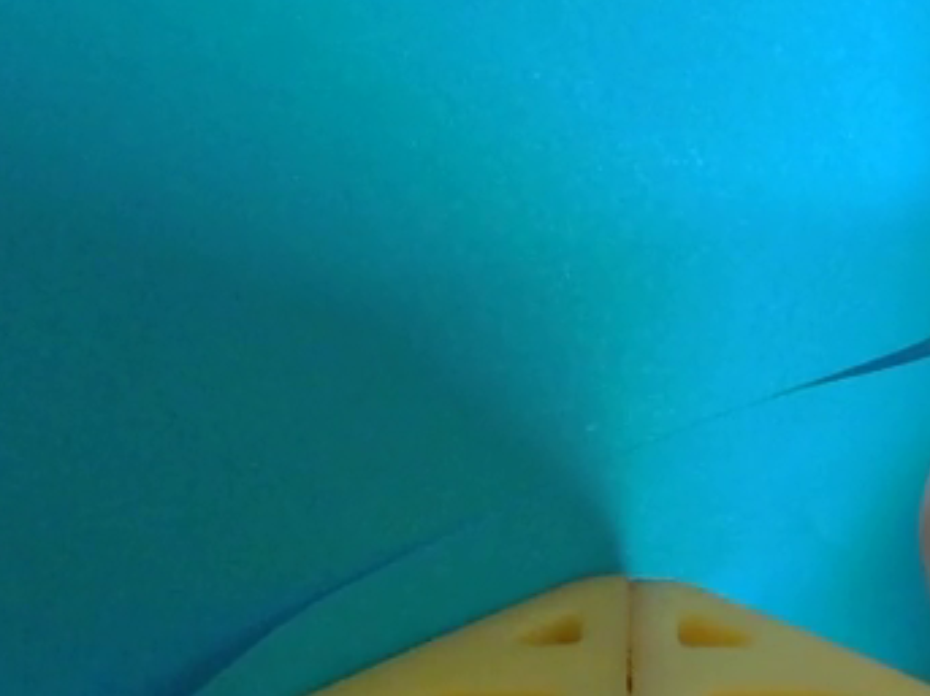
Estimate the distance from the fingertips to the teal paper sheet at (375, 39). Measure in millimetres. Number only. 57
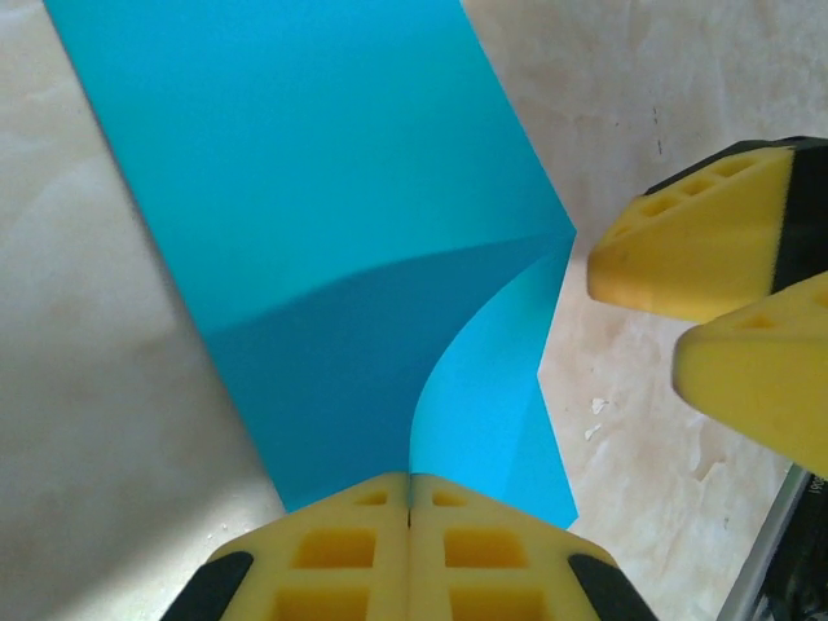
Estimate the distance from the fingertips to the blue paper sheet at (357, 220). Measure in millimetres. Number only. 69
